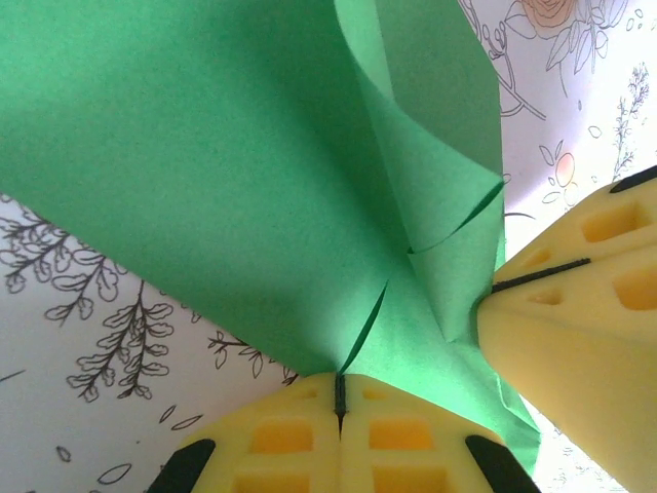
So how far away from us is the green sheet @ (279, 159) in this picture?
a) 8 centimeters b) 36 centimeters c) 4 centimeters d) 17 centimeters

a) 8 centimeters

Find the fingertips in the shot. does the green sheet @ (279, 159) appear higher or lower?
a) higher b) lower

a) higher

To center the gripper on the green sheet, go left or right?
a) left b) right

a) left

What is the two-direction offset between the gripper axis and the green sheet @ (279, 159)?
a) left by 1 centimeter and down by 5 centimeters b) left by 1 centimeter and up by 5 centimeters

b) left by 1 centimeter and up by 5 centimeters

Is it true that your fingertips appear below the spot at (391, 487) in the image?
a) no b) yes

a) no

